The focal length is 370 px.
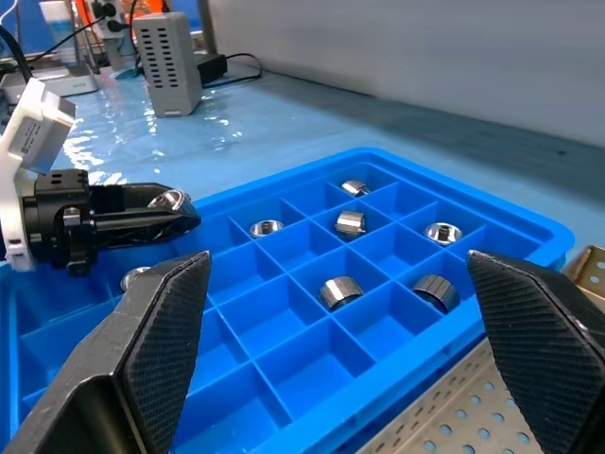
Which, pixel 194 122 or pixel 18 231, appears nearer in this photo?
pixel 18 231

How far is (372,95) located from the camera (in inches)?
31.03

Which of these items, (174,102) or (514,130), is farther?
(174,102)

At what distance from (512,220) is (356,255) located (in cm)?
12.1

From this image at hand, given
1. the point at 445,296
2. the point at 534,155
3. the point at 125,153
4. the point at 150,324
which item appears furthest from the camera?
the point at 125,153

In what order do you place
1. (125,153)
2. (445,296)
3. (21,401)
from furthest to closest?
(125,153), (445,296), (21,401)

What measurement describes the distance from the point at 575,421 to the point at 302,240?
269mm

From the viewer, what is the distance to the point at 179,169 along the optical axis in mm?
535

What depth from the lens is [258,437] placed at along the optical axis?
20.4cm

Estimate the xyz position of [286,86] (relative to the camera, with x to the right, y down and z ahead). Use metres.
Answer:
(-0.019, -0.348, 0.900)

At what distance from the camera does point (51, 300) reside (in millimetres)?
275

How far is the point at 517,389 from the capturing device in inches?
3.16

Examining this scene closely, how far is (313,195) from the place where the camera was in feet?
1.237

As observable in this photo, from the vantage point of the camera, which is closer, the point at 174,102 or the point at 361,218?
the point at 361,218

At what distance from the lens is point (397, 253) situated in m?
0.319

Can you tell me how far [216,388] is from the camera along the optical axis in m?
0.206

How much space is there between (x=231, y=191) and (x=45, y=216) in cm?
14.9

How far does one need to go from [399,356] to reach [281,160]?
0.394 m

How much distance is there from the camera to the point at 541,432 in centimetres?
7.2

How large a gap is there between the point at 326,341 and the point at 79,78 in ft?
3.358

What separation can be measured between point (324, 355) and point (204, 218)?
0.515 ft

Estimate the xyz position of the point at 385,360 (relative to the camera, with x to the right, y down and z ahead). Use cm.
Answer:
(4.4, 6.4, 18.2)

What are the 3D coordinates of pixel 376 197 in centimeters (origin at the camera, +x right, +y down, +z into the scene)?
(7.9, -3.2, 35.9)
